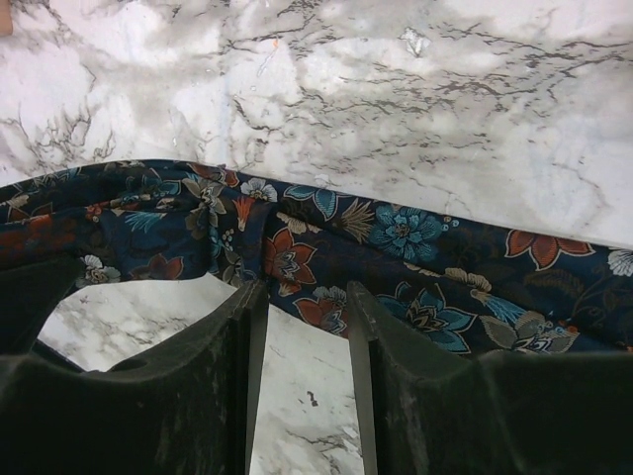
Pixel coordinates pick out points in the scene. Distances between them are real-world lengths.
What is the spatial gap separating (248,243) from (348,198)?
55 mm

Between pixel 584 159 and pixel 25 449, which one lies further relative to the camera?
pixel 584 159

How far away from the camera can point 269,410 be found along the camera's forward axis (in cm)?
23.8

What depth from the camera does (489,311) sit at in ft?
0.470

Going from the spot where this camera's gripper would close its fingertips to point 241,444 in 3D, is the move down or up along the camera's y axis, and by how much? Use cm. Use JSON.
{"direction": "down", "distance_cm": 3.5}

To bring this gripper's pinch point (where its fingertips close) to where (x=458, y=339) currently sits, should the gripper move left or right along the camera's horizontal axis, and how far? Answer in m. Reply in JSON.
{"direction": "right", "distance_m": 0.060}

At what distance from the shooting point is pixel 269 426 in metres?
0.241

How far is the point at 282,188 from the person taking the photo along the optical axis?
0.186 meters

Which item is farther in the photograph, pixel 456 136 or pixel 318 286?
pixel 318 286

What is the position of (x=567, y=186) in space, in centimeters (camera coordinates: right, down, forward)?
(8.6, -1.9, 13.4)

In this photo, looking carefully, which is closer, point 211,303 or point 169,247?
point 169,247

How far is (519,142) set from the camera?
13.8 centimetres

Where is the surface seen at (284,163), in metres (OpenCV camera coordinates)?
(-0.017, -0.037, 0.190)

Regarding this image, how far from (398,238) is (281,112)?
82 millimetres

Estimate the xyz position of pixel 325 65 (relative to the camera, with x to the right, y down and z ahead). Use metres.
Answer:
(0.003, -0.076, 0.168)

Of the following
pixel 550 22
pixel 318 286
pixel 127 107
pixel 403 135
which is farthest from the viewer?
pixel 127 107

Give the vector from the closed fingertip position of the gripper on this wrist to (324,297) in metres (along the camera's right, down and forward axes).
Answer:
(0.008, 0.007, 0.030)

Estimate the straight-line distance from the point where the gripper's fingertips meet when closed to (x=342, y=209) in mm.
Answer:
44

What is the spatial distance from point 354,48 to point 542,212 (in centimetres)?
9.8

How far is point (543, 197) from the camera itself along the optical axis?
5.45 inches

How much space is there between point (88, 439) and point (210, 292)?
20.1 cm

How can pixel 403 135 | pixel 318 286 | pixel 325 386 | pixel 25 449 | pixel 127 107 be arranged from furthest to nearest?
pixel 127 107 > pixel 325 386 > pixel 318 286 > pixel 403 135 > pixel 25 449

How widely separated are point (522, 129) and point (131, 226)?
17.2 cm

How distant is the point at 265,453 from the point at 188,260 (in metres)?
0.141

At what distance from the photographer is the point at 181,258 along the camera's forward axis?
199mm

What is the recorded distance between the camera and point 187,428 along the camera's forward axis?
0.208 ft

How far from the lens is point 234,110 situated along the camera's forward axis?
19.7 centimetres
